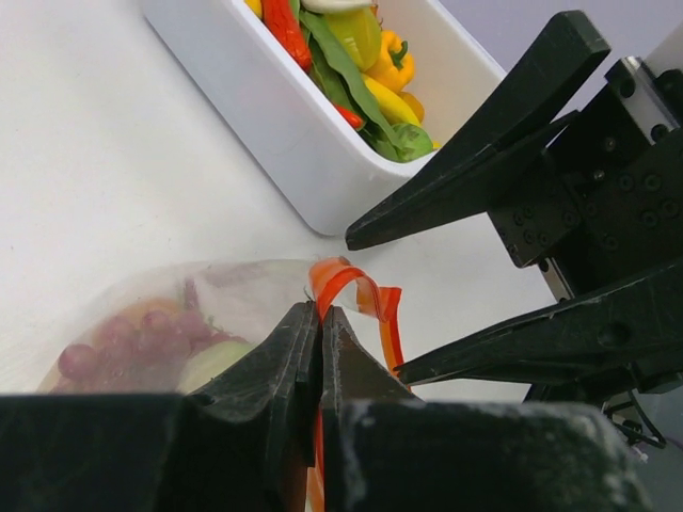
- So how far is the surface at 454,32 from the surface at 347,90?
- Looks like 220 millimeters.
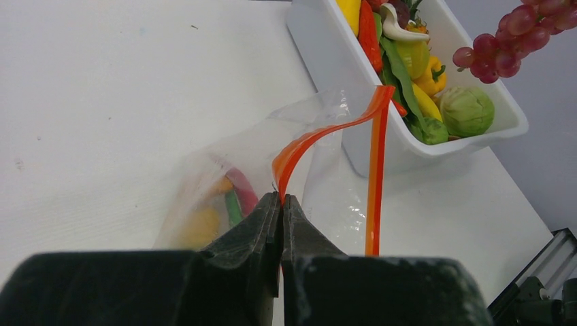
- So how far is the surface at 552,66 from the surface at 317,175?
- Looks like 579 millimeters.
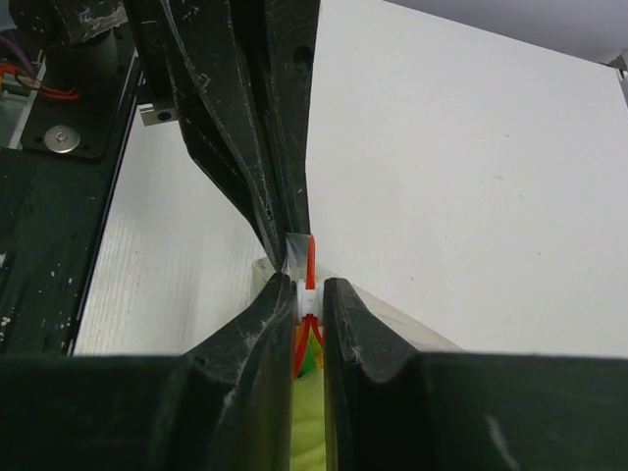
- So how far is the surface at 144,308 from the surface at 130,115?
- Looks like 205 millimeters.
